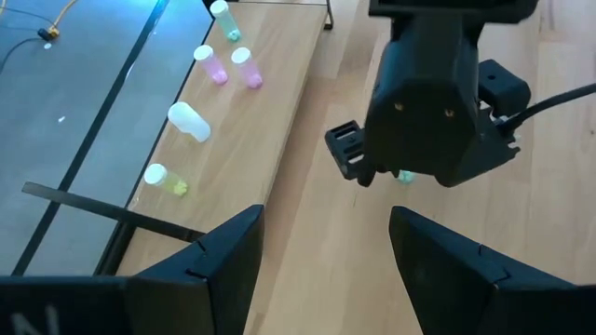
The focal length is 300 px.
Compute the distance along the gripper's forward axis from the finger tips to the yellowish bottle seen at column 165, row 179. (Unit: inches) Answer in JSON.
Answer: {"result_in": 9.9}
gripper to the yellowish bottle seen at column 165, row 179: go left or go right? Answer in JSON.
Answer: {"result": "left"}
